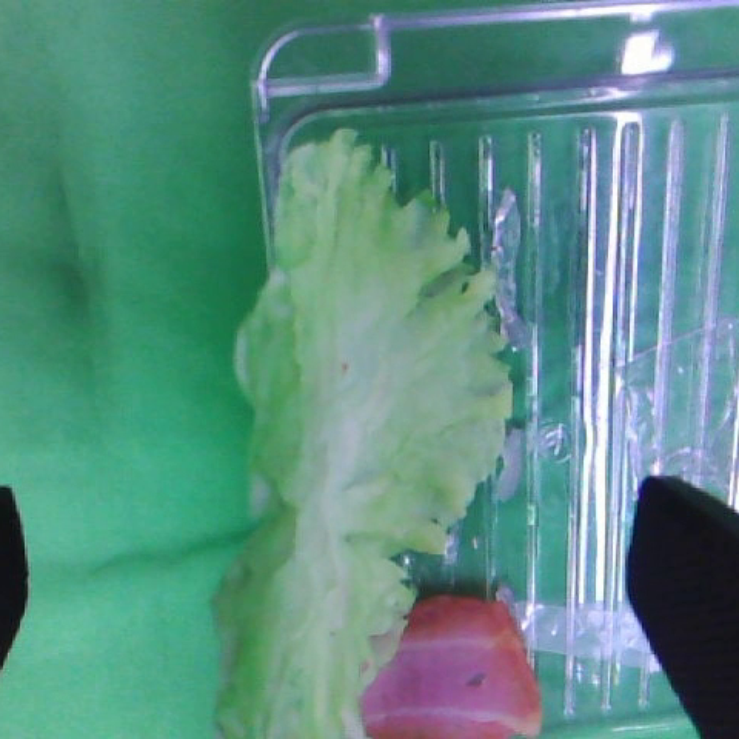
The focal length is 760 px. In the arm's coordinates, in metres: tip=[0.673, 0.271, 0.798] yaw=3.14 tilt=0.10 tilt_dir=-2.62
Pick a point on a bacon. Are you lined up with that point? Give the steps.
Bacon: pixel (458, 681)
Going straight down, the gripper lands at: (309, 446)
Offset right in the image ≈ 0.042 m
Offset up in the image ≈ -0.082 m
Image right, in the arm's axes = (cos(yaw), sin(yaw)) = (cos(3.14), sin(3.14)) = (-1.000, 0.002)
Image up, in the arm's axes = (-sin(yaw), cos(yaw)) = (-0.002, -1.000)
Move = offset right × image right + offset up × image up = 0.042 × (-1.000, 0.002) + (-0.082) × (-0.002, -1.000) = (-0.042, 0.082) m
Goal = tip + move = (0.673, 0.271) + (-0.042, 0.082) = (0.631, 0.353) m
Length of the move = √((-0.042)² + 0.082²) = 0.092 m
Lined up (within 0.02 m)? 0.092 ≥ 0.02, so no
